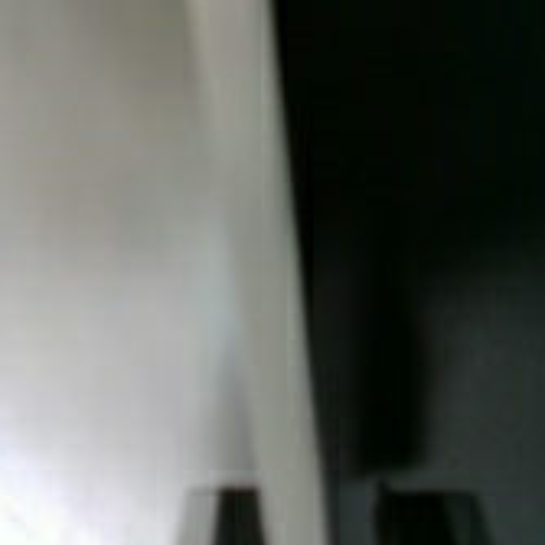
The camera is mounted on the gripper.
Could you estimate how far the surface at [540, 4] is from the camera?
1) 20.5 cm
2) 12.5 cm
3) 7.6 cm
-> 3) 7.6 cm
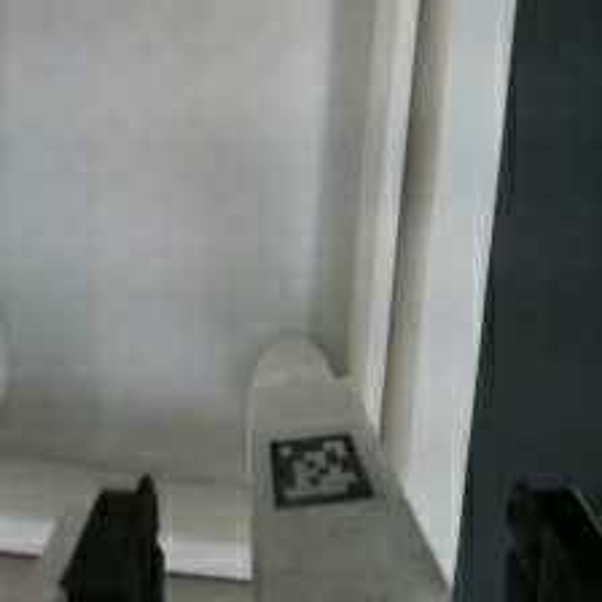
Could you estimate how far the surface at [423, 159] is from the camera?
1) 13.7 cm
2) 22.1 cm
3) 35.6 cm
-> 1) 13.7 cm
